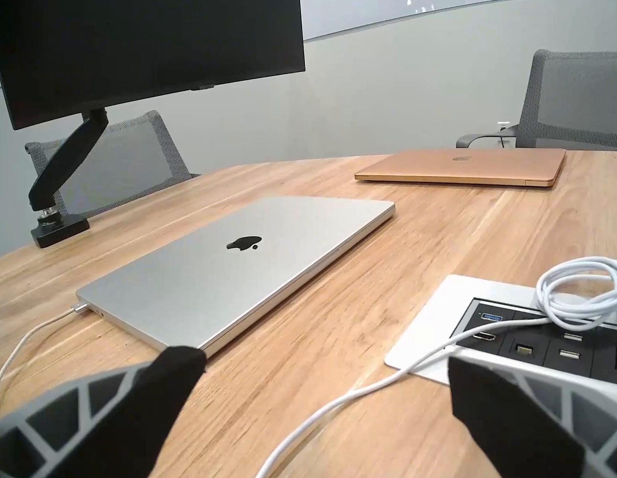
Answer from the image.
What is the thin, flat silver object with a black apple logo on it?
It is a closed MacBook laptop.
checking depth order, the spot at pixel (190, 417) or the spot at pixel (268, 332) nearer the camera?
spot at pixel (190, 417)
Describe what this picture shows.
Two closed laptops, one silver and one gold, lie on a wooden table with a monitor on a black arm, a white cable, a panel of ports and mesh chairs around it, with gripper fingers at the bottom edge.
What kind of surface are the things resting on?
They are resting on a light brown wooden table.
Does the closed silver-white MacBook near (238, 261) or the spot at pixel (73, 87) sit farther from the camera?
spot at pixel (73, 87)
